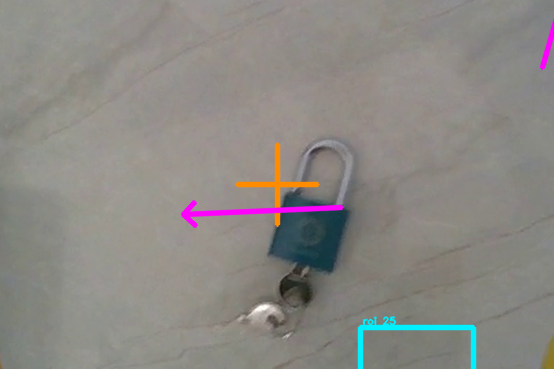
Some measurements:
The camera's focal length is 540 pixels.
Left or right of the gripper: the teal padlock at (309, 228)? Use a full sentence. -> From the hand's current position, the teal padlock at (309, 228) is to the right.
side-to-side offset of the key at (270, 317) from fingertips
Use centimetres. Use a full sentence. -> The TCP must translate sideways to align with the key at (270, 317), by 0.2 cm to the right.
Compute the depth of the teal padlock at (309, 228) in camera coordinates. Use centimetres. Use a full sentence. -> The camera sees the teal padlock at (309, 228) at a depth of 19.6 cm.
